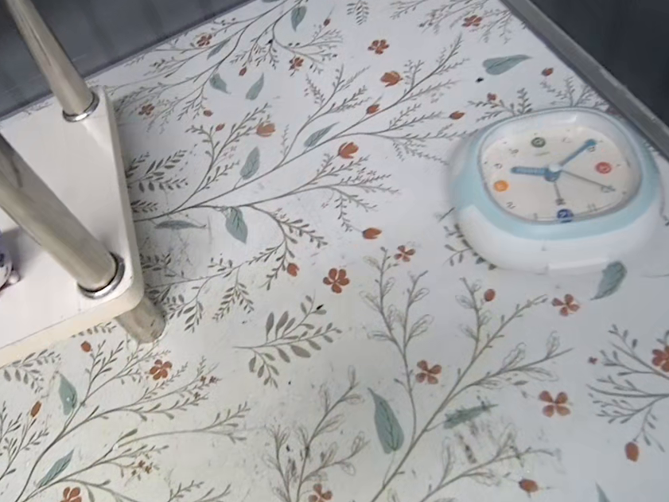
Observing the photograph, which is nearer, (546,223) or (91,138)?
(546,223)

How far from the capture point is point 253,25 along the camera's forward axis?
1.680 feet

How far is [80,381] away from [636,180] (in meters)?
0.351

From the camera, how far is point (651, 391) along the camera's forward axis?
0.961 ft

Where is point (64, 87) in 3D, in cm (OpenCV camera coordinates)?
(-19.9, -11.2, 36.6)

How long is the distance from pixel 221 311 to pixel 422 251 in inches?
5.36

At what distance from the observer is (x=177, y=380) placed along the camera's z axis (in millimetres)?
330

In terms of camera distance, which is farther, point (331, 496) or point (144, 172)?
point (144, 172)

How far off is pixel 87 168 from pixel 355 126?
20.2cm

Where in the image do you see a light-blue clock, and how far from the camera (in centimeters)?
(557, 197), 32.6 centimeters

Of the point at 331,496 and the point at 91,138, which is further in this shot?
the point at 91,138

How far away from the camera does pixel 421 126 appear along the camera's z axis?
409 millimetres

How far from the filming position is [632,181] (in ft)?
1.051

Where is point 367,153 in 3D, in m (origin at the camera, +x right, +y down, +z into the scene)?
(0.020, -0.066, 0.404)

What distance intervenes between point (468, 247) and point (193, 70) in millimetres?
304

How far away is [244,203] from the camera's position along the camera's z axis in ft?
1.308

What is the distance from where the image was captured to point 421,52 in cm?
45.0

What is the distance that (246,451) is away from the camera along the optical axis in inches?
11.90
